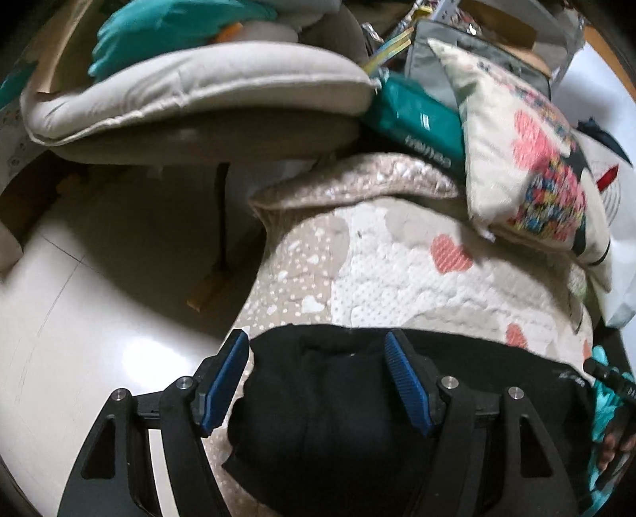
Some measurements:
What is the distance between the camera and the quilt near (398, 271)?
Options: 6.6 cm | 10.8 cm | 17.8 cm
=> 17.8 cm
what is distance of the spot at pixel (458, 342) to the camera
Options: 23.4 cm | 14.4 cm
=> 14.4 cm
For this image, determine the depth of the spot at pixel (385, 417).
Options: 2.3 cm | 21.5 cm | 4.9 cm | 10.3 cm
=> 10.3 cm
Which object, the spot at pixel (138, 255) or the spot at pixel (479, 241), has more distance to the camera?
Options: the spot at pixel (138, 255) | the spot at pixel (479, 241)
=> the spot at pixel (138, 255)
